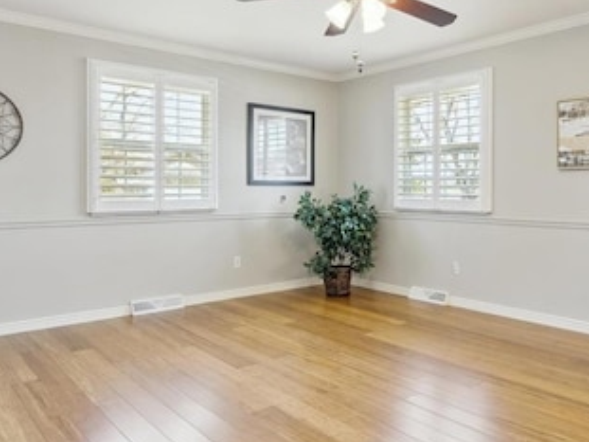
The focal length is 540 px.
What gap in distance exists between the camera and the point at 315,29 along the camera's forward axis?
15.0 ft

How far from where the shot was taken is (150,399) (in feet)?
10.4

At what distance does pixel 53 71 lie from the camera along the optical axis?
474cm

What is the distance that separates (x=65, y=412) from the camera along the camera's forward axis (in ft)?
9.88

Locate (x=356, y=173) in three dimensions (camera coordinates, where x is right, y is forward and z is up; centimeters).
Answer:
(77, 630, 57)

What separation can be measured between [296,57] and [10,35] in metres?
2.54

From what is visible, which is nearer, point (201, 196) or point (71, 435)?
point (71, 435)

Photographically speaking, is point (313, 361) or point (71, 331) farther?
point (71, 331)

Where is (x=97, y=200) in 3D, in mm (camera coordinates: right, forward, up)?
(-1687, 4959, 192)

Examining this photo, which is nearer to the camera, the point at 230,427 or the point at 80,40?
the point at 230,427

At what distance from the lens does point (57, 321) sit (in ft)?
15.8

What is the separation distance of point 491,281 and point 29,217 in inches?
159

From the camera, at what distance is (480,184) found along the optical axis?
4.88 meters

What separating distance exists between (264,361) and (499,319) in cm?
220

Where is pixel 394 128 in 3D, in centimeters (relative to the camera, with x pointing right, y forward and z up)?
(112, 576, 102)

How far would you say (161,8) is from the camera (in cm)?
423

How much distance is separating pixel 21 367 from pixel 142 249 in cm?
167

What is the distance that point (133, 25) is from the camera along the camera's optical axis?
471 cm

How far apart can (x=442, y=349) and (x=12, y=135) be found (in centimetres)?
374

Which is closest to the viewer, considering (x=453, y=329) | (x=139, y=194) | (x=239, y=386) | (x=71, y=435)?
(x=71, y=435)

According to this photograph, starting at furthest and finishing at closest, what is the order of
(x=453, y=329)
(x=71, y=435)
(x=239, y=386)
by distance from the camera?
(x=453, y=329) > (x=239, y=386) > (x=71, y=435)

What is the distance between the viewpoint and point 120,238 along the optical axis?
5.13 metres

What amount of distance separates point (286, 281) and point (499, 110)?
9.85ft
